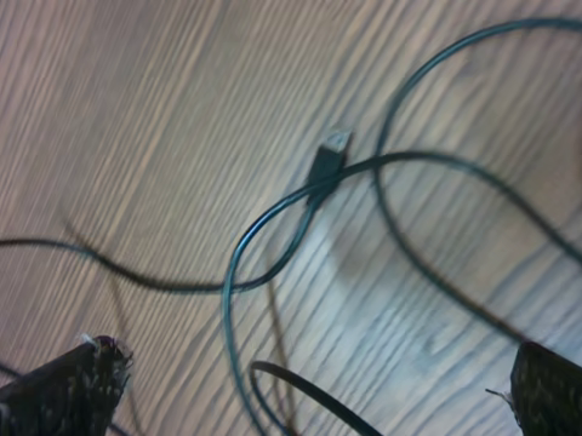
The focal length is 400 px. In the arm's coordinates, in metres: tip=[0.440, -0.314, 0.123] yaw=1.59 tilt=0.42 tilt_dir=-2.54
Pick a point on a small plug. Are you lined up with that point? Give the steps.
Small plug: at (329, 162)
Where the gripper would land: (380, 260)
Gap right in the image ≈ -0.029 m
Gap up in the image ≈ 0.055 m
Image right, in the arm's axes = (cos(yaw), sin(yaw)) = (cos(1.59), sin(1.59)) = (-0.019, 1.000)
Image up, in the arm's axes = (-sin(yaw), cos(yaw)) = (-1.000, -0.019)
Move = gap right × image right + gap up × image up = -0.029 × (-0.019, 1.000) + 0.055 × (-1.000, -0.019) = (-0.054, -0.030) m
Target = tip + move = (0.440, -0.314) + (-0.054, -0.030) = (0.386, -0.344) m
Length of the move = √((-0.054)² + (-0.030)²) = 0.062 m
Lined up (within 0.02 m)? 0.062 ≥ 0.02, so no
